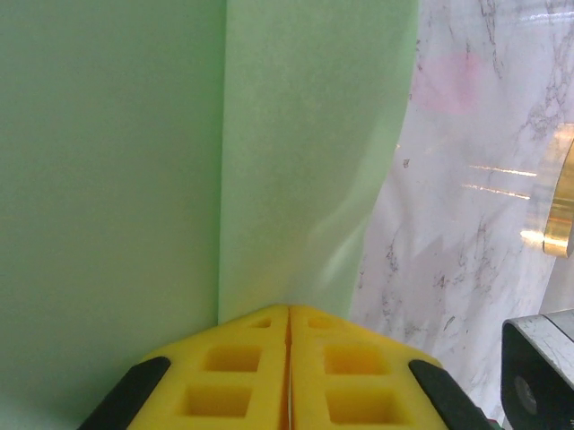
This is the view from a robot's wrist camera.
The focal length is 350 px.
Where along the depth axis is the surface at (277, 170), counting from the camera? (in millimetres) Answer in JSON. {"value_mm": 75}
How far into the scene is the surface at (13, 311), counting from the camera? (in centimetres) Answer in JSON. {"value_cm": 5.1}
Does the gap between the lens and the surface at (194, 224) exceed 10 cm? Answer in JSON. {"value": false}
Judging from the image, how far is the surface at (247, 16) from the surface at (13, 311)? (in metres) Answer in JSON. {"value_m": 0.061}
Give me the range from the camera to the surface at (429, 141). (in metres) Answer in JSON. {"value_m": 0.130}
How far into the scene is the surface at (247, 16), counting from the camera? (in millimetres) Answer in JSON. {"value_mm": 63}
